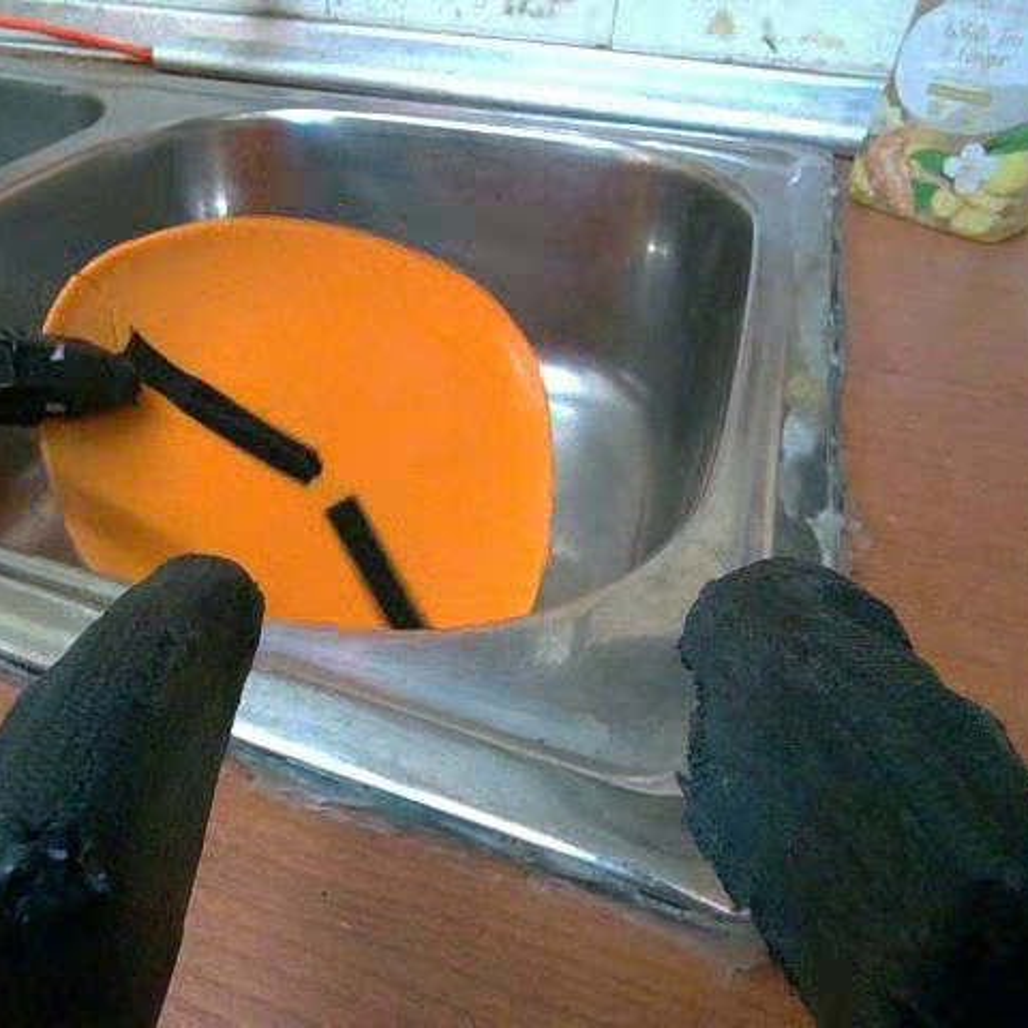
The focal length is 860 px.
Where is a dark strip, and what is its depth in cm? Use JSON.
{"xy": [189, 395], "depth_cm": 33.7}
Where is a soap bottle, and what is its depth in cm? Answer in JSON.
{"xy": [986, 108], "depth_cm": 34.6}
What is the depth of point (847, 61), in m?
0.463
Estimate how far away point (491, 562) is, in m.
0.306
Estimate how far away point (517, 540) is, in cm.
30.5
